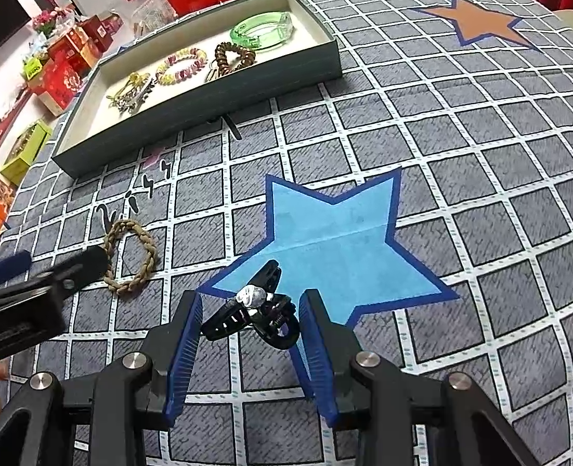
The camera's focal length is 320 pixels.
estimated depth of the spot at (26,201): 11.6 in
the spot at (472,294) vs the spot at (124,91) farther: The spot at (124,91)
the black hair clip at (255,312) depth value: 4.4 in
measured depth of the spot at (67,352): 7.0 in
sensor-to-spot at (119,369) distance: 2.7 in
